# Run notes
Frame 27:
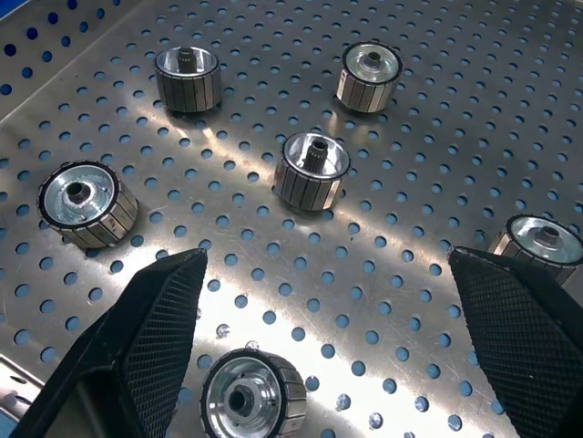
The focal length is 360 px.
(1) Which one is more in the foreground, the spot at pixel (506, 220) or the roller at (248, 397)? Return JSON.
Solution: {"estimate": "roller at (248, 397)"}
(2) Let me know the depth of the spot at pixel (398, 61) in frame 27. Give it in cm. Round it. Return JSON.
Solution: {"estimate_cm": 23}
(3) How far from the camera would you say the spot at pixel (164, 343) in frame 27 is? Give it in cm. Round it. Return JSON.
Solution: {"estimate_cm": 7}
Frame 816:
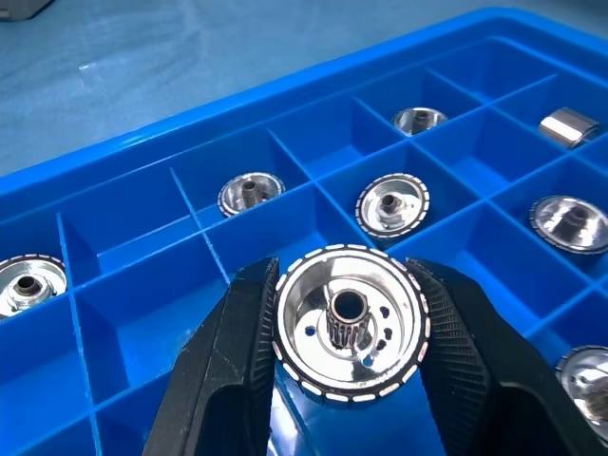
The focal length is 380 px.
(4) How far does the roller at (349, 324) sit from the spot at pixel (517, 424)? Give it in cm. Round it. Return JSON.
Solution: {"estimate_cm": 3}
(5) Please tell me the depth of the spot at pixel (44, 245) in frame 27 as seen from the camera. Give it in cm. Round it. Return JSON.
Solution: {"estimate_cm": 19}
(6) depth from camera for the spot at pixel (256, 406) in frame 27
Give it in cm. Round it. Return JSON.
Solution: {"estimate_cm": 14}
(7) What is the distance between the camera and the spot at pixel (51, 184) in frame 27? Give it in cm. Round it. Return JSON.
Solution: {"estimate_cm": 17}
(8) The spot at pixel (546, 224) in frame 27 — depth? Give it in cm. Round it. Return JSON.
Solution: {"estimate_cm": 19}
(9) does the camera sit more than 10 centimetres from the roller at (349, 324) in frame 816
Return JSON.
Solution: {"estimate": false}
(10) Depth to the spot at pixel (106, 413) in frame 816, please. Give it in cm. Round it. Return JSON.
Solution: {"estimate_cm": 12}
